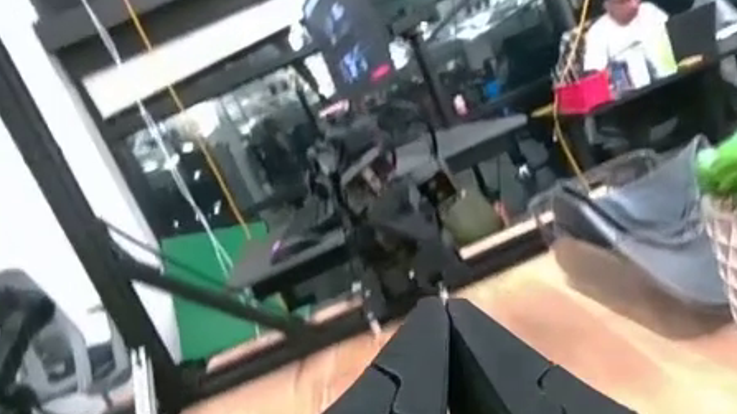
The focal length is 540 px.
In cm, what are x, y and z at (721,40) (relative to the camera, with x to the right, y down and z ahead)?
(181.3, -85.6, 265.5)

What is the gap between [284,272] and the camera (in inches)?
46.28

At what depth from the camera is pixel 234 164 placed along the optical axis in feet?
11.06

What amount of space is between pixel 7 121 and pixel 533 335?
66.6 cm

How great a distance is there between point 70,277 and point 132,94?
3.781ft

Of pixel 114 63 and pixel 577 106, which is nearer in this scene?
pixel 577 106

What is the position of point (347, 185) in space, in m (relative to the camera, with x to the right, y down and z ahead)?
(-0.021, -0.022, 0.567)

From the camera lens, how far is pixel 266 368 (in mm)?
786

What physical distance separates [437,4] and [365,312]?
298.7 cm

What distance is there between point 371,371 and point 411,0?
11.653 feet

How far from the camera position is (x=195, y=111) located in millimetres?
3310

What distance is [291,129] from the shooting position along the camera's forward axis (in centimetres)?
333.9

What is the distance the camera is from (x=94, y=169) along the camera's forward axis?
3.16 meters

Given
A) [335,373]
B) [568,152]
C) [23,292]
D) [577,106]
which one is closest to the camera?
[335,373]

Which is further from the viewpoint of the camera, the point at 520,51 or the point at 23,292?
the point at 520,51

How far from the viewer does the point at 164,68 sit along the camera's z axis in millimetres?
3196

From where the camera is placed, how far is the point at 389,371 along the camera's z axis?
71 millimetres

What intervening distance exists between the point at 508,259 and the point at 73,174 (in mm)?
602

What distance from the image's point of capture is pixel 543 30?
3.37 m

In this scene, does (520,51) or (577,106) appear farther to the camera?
(520,51)

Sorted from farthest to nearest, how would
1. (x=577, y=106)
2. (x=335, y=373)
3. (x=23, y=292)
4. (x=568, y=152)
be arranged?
(x=568, y=152) > (x=577, y=106) > (x=23, y=292) > (x=335, y=373)

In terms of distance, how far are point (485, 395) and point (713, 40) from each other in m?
3.10

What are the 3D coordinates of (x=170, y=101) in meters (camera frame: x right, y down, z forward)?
(-1.176, -0.628, 3.287)
